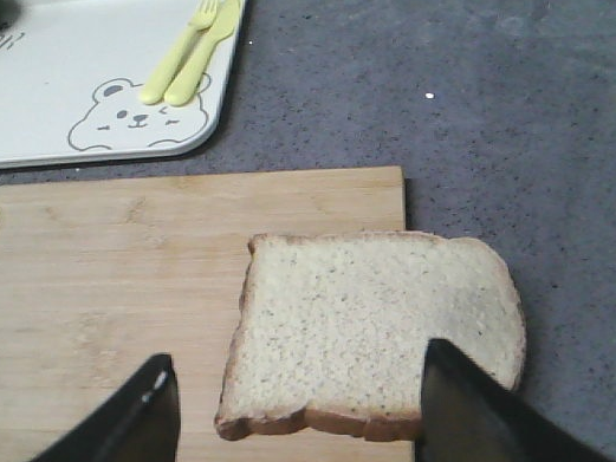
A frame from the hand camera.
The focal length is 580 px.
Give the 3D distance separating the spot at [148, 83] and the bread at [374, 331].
12.2 inches or so.
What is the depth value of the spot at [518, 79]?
Approximately 17.2 inches.
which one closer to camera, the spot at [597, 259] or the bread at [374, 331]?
the bread at [374, 331]
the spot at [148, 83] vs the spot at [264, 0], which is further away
The spot at [264, 0] is the more distant one.
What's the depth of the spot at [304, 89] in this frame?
Around 18.4 inches.
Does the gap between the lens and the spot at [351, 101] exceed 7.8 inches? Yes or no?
yes
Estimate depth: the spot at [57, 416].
That's 11.5 inches.
